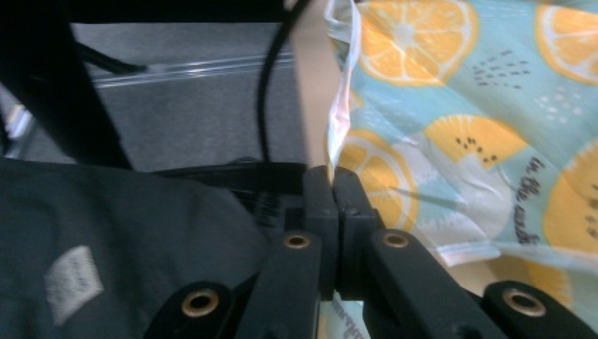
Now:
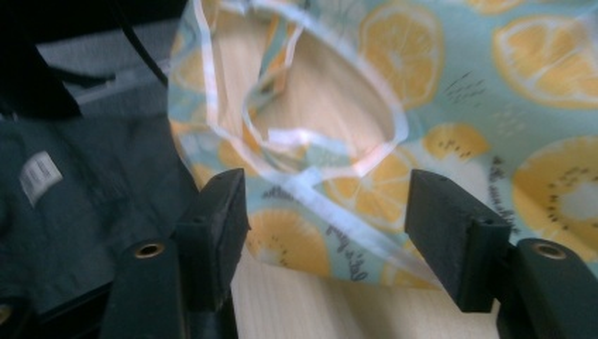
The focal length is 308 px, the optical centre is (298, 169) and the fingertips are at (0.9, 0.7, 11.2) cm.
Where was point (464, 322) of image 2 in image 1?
out of view
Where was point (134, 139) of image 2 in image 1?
[194, 230]
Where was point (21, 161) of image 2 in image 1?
[51, 253]
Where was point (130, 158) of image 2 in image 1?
[186, 263]
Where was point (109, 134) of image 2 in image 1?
[162, 217]
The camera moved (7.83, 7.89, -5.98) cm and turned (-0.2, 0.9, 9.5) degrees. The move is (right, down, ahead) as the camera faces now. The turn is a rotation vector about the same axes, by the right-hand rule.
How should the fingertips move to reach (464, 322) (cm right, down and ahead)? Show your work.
Match in image 1: out of view, so can't triangulate
Depth ≈ 12.4 cm
Right of the camera ≈ 6.8 cm
Down from the camera ≈ 6.3 cm
Offset = (right, down, depth) - fingertips = (6.8, 6.3, 12.4) - (0.9, 0.7, 11.2) = (5.9, 5.6, 1.2) cm
Between the fingers? no
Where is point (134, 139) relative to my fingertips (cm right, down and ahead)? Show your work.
Match in image 1: (194, 230)
Lens distortion: small
With the camera's turn undone = (194, 230) rotated by (0.2, -0.9, -9.5) degrees = (200, 246)
Parallax in y = 246 - 139 = 107 px
Pixels from centre = 246 - 169 = 77 px
Depth = (focal length * move down - pixels from centre * move ahead) / parallax = (308 * 7.89 - 77 * (-5.98)) / 107 = (2430.12 - (-460.46)) / 107 = 2890.58 / 107 = 27.0 cm
Right of the camera = (x - centre x) * depth / focal length = (134 - 298) * 27.0 / 308 = -14.4 cm
Down from the camera = (y - centre y) * depth / focal length = (139 - 169) * 27.0 / 308 = -2.6 cm
Offset = (right, down, depth) - fingertips = (-14.4, -2.6, 27.0) - (0.9, 0.7, 11.2) = (-15.3, -3.3, 15.8) cm
Between the fingers? no
